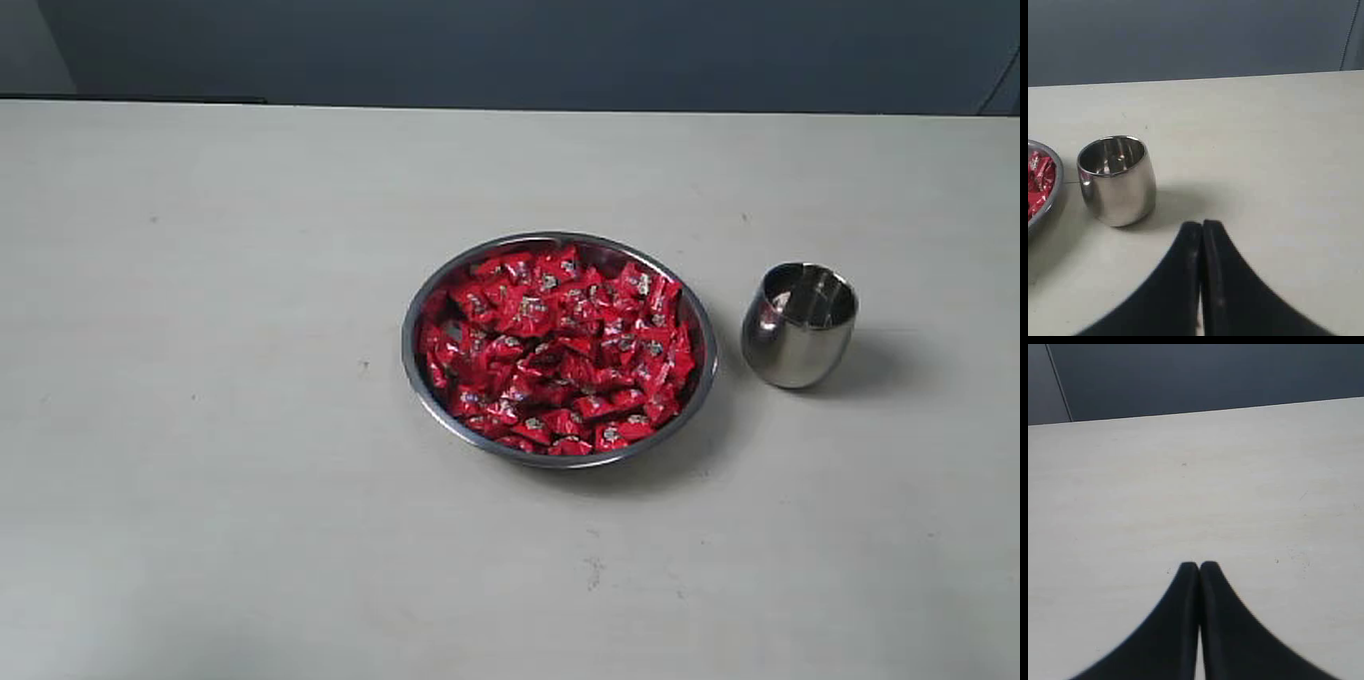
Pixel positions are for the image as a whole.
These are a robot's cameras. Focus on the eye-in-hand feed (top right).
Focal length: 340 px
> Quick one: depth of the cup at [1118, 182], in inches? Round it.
12 inches
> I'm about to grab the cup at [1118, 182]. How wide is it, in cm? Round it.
7 centimetres
